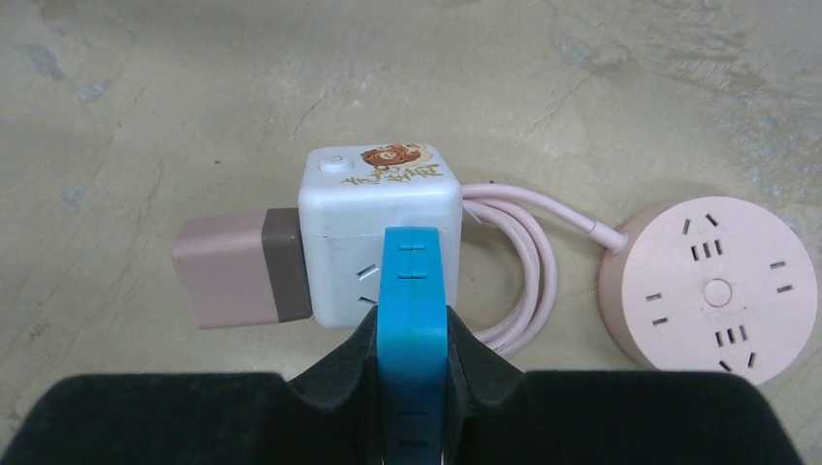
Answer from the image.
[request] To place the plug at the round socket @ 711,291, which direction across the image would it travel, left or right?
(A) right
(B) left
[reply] (A)
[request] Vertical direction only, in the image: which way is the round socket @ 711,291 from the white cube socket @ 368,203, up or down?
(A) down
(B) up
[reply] (A)
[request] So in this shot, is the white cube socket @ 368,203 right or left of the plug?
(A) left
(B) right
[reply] (B)
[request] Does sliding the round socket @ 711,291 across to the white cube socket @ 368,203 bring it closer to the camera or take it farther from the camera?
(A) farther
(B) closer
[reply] (B)
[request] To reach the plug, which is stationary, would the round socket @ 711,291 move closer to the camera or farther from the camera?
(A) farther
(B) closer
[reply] (B)
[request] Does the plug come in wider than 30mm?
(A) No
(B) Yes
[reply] (B)
